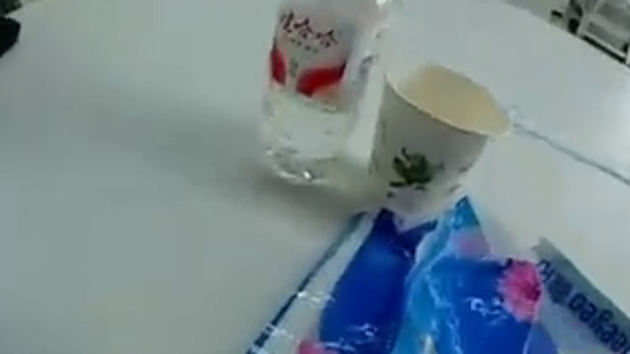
Estimate the actual length of the paper cup. Approximately 8.5cm
Tell me how wide the paper cup is. Approximately 5.8cm
Depth estimate for the paper cup, please. Approximately 20.7cm
